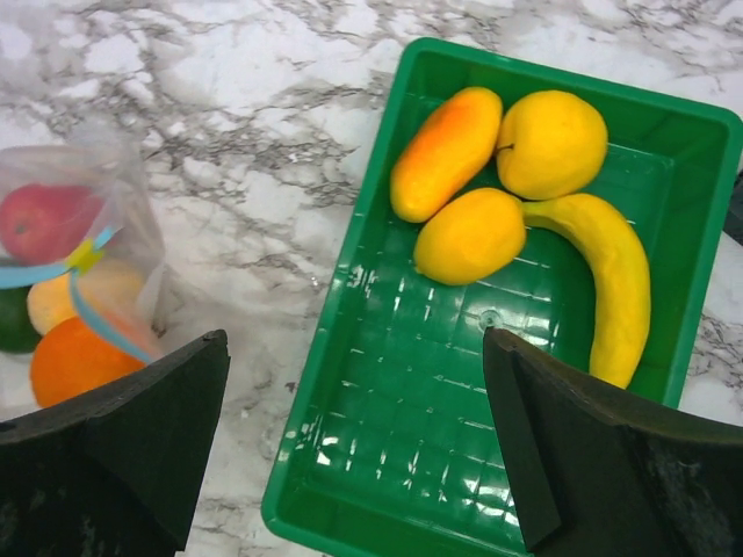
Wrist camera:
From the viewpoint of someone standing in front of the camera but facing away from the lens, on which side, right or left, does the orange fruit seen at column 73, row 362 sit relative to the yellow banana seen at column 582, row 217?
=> left
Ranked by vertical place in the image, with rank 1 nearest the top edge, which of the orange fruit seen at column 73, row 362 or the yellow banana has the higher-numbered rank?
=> the orange fruit
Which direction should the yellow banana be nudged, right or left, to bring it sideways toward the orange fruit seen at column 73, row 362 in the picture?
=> left
